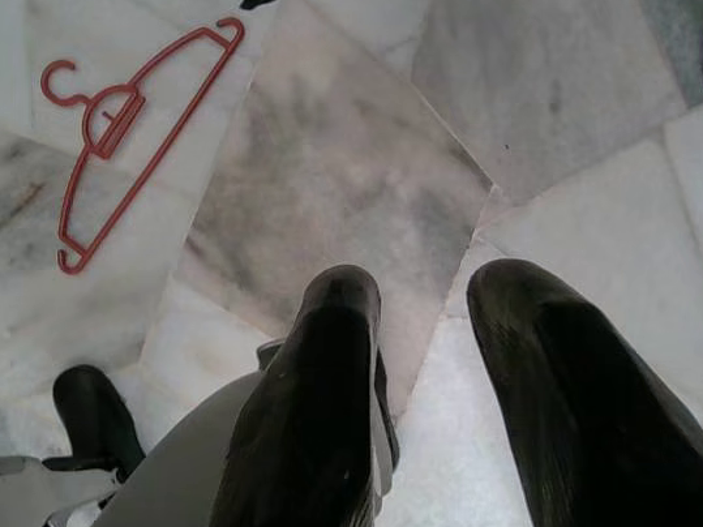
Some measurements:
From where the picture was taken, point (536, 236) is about 61.8 cm away.
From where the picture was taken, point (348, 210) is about 62.8 cm away.
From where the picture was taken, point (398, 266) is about 62.4 cm away.
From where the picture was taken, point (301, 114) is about 63.0 cm away.
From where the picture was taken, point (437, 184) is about 62.3 cm away.
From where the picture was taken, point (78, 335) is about 64.2 cm away.
